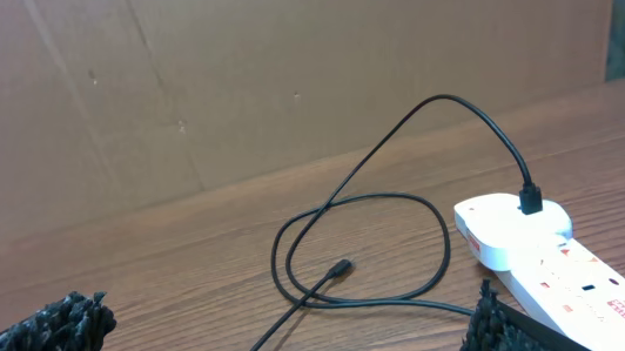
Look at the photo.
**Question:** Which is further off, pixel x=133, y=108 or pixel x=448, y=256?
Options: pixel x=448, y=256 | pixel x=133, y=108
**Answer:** pixel x=133, y=108

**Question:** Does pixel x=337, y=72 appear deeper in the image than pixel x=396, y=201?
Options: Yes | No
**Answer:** Yes

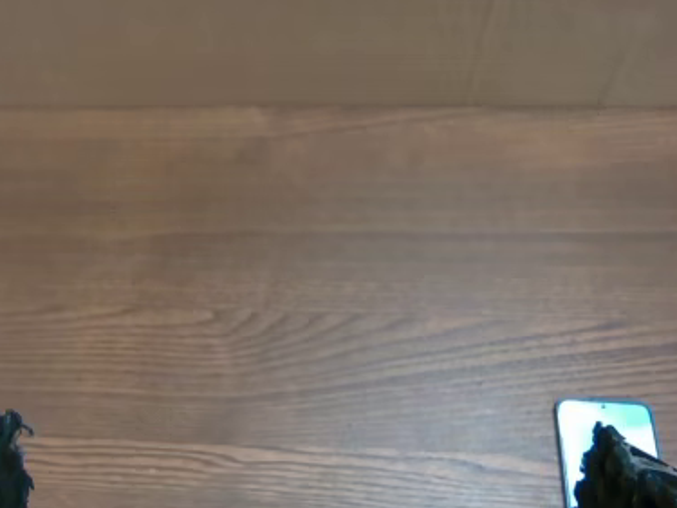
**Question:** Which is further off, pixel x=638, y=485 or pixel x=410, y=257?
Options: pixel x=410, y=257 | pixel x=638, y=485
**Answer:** pixel x=410, y=257

